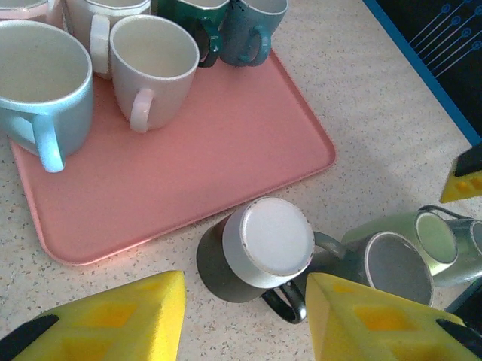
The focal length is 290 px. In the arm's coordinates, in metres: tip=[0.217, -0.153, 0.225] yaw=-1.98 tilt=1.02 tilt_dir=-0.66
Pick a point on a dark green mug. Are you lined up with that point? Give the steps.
Dark green mug: at (192, 18)
Where the gripper would land if it went straight down: (157, 320)
Error right in the picture ≈ -0.018 m (as if seen from straight overhead; perspective puts the point's pixel right of the landing spot)
Error up in the picture ≈ 0.286 m
Picture right, in the arm's axes = (cos(yaw), sin(yaw)) = (cos(-1.98), sin(-1.98)) = (-0.398, -0.917)
Picture up, in the arm's axes = (-sin(yaw), cos(yaw)) = (0.917, -0.398)
Move = error right × picture right + error up × picture up = -0.018 × (-0.398, -0.917) + 0.286 × (0.917, -0.398) = (0.269, -0.097) m
Target = tip + move = (0.217, -0.153) + (0.269, -0.097) = (0.486, -0.250) m
Length of the move = √(0.269² + (-0.097)²) = 0.286 m
Lined up (within 0.02 m)? 0.286 ≥ 0.02, so no
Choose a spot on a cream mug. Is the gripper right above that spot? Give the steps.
Cream mug: at (154, 68)
Where the gripper would land if it went straight down: (157, 320)
Error right in the picture ≈ -0.046 m
Error up in the picture ≈ 0.229 m
Picture right, in the arm's axes = (cos(yaw), sin(yaw)) = (cos(-1.98), sin(-1.98)) = (-0.398, -0.917)
Picture up, in the arm's axes = (-sin(yaw), cos(yaw)) = (0.917, -0.398)
Move = error right × picture right + error up × picture up = -0.046 × (-0.398, -0.917) + 0.229 × (0.917, -0.398) = (0.228, -0.049) m
Target = tip + move = (0.217, -0.153) + (0.228, -0.049) = (0.445, -0.202) m
Length of the move = √(0.228² + (-0.049)²) = 0.233 m
Lined up (within 0.02 m)? 0.233 ≥ 0.02, so no
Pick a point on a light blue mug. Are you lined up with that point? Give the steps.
Light blue mug: at (38, 83)
Where the gripper would land if it went straight down: (157, 320)
Error right in the picture ≈ -0.131 m
Error up in the picture ≈ 0.167 m
Picture right, in the arm's axes = (cos(yaw), sin(yaw)) = (cos(-1.98), sin(-1.98)) = (-0.398, -0.917)
Picture up, in the arm's axes = (-sin(yaw), cos(yaw)) = (0.917, -0.398)
Move = error right × picture right + error up × picture up = -0.131 × (-0.398, -0.917) + 0.167 × (0.917, -0.398) = (0.205, 0.054) m
Target = tip + move = (0.217, -0.153) + (0.205, 0.054) = (0.422, -0.099) m
Length of the move = √(0.205² + 0.054²) = 0.212 m
Lined up (within 0.02 m)? 0.212 ≥ 0.02, so no
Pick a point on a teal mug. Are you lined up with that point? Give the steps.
Teal mug: at (256, 22)
Where the gripper would land if it went straight down: (157, 320)
Error right in the picture ≈ 0.060 m
Error up in the picture ≈ 0.332 m
Picture right, in the arm's axes = (cos(yaw), sin(yaw)) = (cos(-1.98), sin(-1.98)) = (-0.398, -0.917)
Picture up, in the arm's axes = (-sin(yaw), cos(yaw)) = (0.917, -0.398)
Move = error right × picture right + error up × picture up = 0.060 × (-0.398, -0.917) + 0.332 × (0.917, -0.398) = (0.281, -0.187) m
Target = tip + move = (0.217, -0.153) + (0.281, -0.187) = (0.498, -0.340) m
Length of the move = √(0.281² + (-0.187)²) = 0.338 m
Lined up (within 0.02 m)? 0.338 ≥ 0.02, so no
